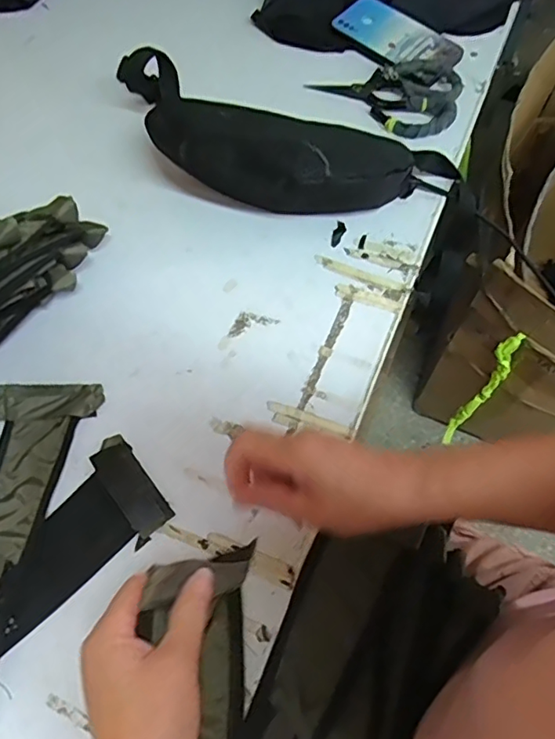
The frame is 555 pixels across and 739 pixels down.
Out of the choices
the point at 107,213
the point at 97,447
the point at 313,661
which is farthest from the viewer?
the point at 107,213

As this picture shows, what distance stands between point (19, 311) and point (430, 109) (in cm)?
50.3

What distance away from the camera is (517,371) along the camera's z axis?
86.7 cm

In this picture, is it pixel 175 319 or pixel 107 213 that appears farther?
pixel 107 213

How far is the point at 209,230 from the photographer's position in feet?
1.97

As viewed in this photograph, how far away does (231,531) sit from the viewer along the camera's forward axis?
18.74 inches

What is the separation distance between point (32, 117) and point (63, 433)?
1.420ft

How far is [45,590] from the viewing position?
46.3 cm

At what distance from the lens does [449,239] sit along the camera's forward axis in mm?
846

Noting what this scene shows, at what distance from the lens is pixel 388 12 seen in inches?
27.30

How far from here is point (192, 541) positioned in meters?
0.47

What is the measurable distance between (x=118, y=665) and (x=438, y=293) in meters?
0.58

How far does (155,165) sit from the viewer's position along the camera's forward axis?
0.65 m

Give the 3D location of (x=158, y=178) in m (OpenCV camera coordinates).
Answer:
(-0.137, -0.220, 0.637)

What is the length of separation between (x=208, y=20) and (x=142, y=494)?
0.62 meters

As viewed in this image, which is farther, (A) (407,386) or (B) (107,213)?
(A) (407,386)

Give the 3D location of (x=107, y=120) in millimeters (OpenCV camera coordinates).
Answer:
(-211, -308, 683)

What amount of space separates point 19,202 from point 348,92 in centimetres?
41.2

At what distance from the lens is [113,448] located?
1.671ft

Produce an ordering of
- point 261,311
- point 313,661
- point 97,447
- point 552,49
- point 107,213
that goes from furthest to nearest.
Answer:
point 552,49 > point 107,213 > point 261,311 > point 97,447 > point 313,661

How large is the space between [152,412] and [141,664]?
26.2 cm

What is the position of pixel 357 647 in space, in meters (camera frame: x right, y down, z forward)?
(0.062, 0.216, 0.429)

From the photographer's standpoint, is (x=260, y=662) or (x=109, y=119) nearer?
(x=260, y=662)
